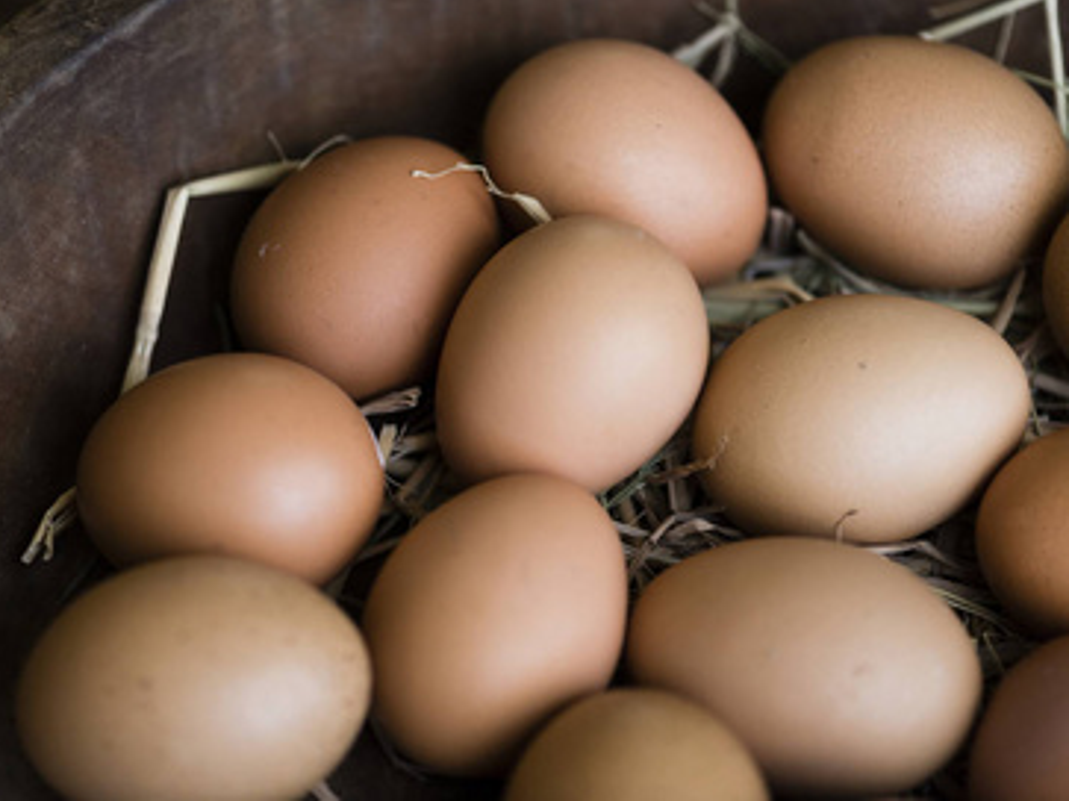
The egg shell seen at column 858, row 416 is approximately 0.041 metres in width.
